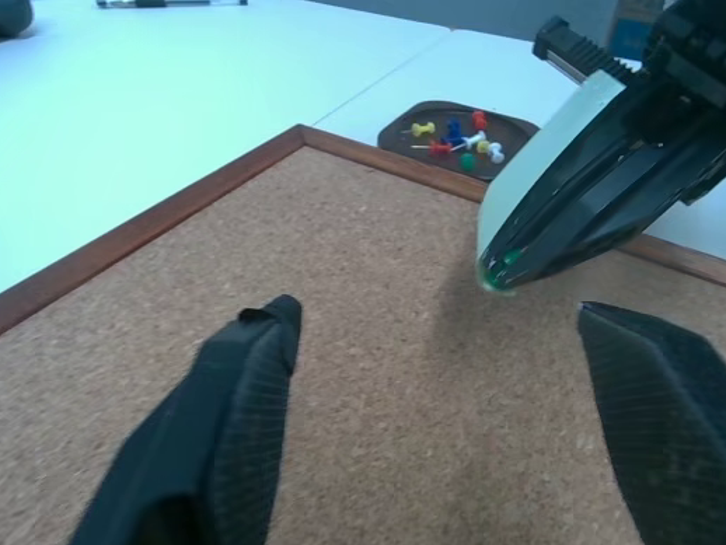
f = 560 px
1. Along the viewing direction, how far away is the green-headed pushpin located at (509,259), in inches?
Around 5.9 in
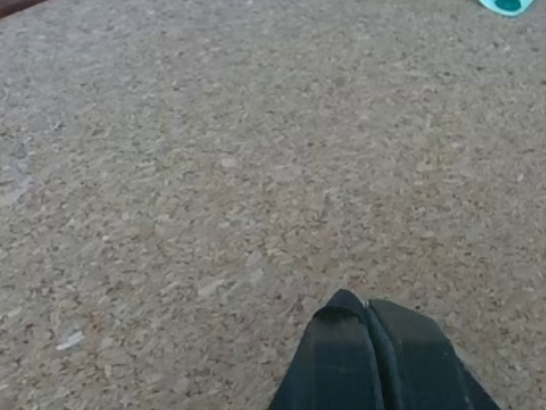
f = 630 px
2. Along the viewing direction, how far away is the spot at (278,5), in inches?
Around 8.1 in
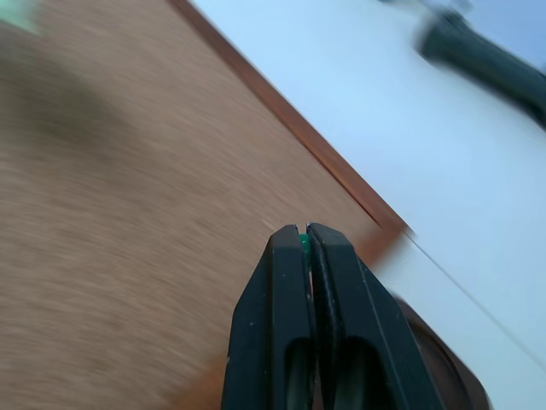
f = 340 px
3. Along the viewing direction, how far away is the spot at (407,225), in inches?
Around 8.7 in
